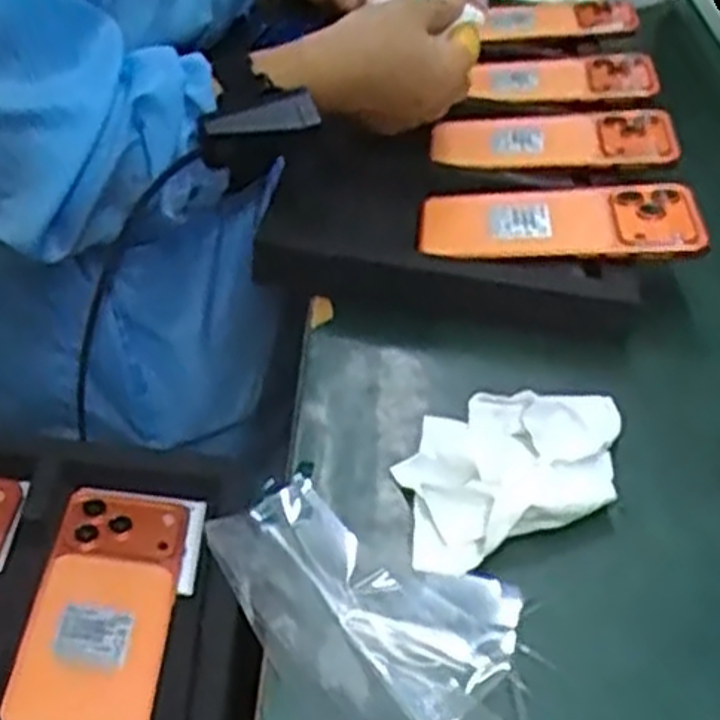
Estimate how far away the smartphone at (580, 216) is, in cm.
61.5
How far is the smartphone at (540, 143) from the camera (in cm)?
68.8
